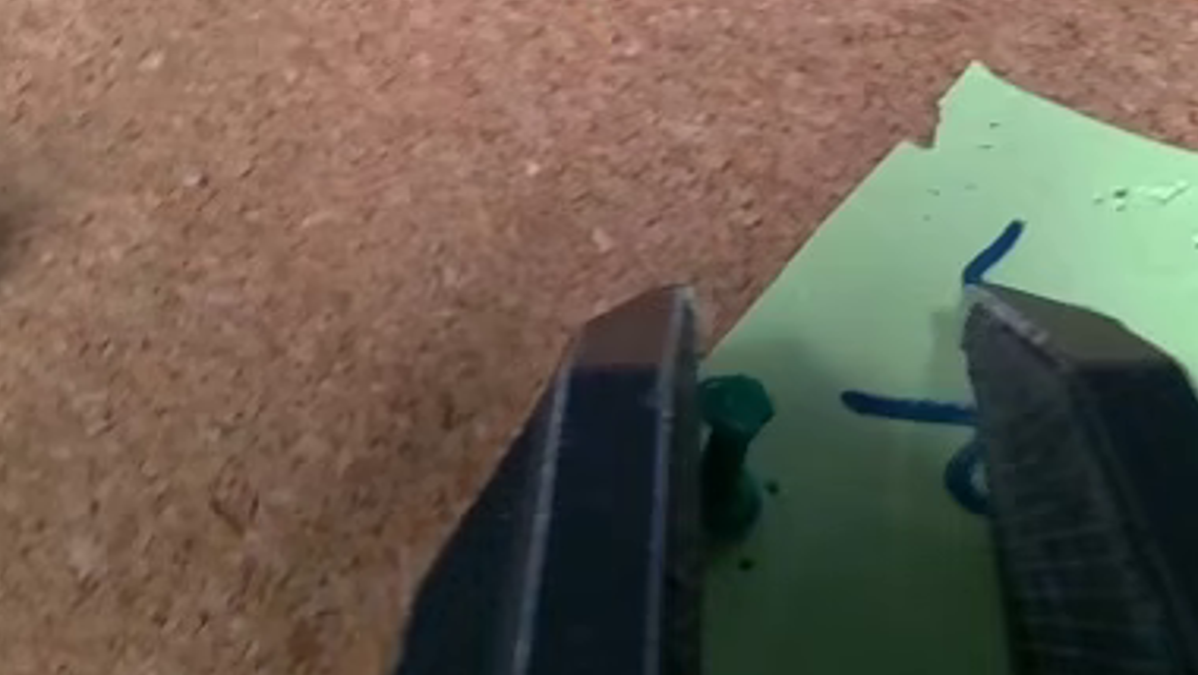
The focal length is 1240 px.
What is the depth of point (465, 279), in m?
0.12
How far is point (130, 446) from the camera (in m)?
0.11
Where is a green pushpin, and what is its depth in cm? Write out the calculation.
Location: (736, 405)
Edge pixels: (736, 376), (736, 534)
Size in pixels = 534 − 376 = 158 px
Actual size ≈ 1.3 cm
Depth = focal length × actual size ÷ size in pixels = 1240 × 1.3 ÷ 158 = 10.2 cm
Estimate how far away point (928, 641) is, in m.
0.09
